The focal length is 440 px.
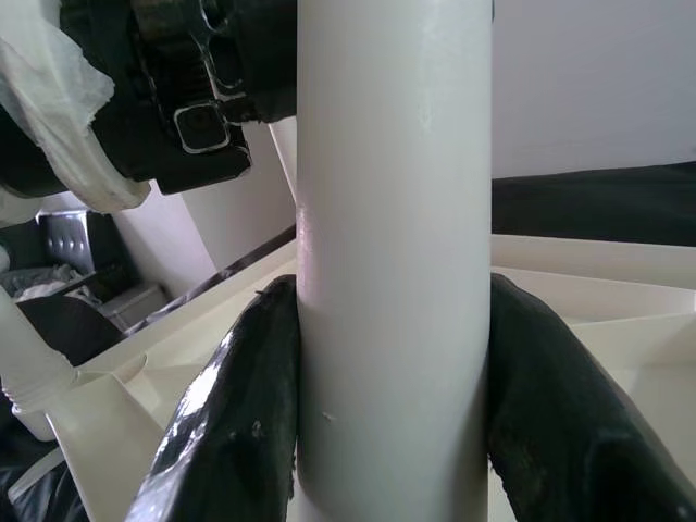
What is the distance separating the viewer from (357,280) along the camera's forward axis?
67 mm

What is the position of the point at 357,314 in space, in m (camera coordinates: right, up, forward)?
(0.002, -0.009, 0.067)

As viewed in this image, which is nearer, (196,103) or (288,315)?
(288,315)

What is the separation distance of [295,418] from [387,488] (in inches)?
0.71

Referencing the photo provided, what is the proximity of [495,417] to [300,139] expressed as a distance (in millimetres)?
56

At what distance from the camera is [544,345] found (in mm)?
66

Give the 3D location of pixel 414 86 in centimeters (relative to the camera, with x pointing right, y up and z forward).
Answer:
(1.0, 2.5, 6.4)

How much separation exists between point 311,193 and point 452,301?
0.029 m

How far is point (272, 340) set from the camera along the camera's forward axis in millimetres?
71

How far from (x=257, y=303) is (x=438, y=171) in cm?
4.1

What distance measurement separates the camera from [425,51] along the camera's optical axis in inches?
2.50

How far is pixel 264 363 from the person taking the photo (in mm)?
66

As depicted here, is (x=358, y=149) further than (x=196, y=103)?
No

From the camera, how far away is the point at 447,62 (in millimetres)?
65

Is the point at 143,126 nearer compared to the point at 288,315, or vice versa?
the point at 288,315

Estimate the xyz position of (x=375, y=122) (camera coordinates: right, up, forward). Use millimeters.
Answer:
(4, 20, 66)

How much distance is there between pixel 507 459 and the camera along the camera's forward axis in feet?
0.220

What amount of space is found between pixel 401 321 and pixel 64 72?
0.085 metres

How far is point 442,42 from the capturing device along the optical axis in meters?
0.064

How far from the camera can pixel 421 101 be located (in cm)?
6.5
